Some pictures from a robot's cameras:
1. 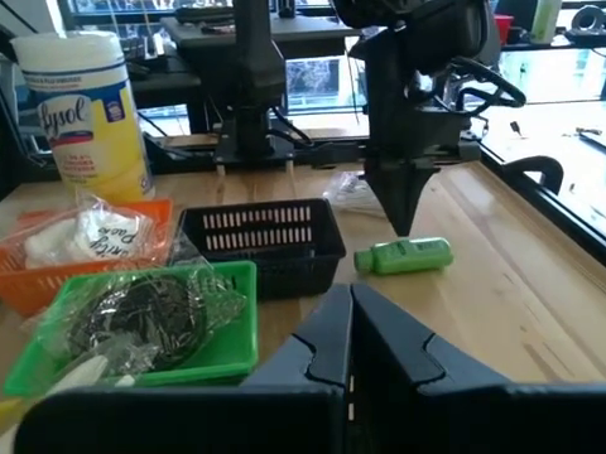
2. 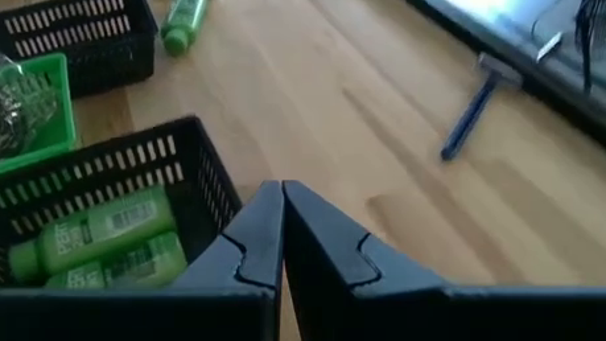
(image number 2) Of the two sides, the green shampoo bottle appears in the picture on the left.
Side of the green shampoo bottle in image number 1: right.
